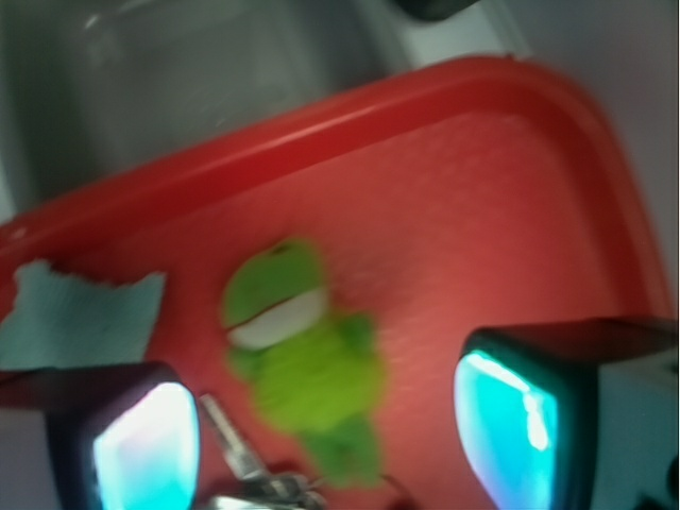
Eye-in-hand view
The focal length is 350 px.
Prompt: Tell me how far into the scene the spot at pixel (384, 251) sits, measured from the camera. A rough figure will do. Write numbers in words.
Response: Fourteen centimetres

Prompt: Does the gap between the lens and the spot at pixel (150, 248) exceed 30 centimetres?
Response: No

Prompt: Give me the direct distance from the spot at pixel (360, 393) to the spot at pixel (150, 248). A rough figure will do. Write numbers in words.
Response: Ten centimetres

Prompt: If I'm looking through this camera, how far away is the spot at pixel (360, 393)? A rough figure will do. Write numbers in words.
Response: Fourteen centimetres

